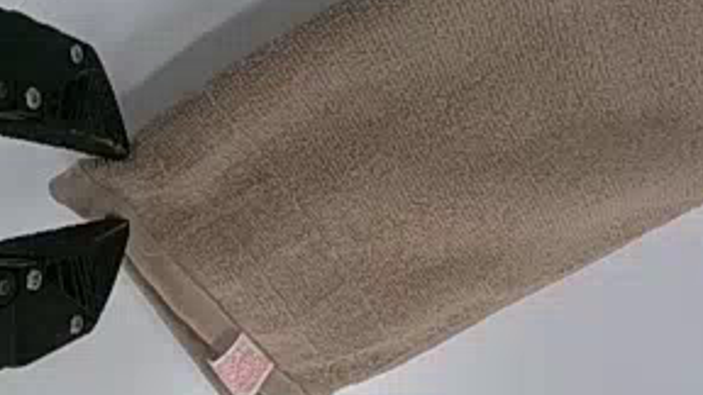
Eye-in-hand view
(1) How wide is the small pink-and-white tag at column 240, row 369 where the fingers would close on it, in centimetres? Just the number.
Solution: 2
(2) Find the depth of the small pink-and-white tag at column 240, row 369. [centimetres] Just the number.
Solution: 25
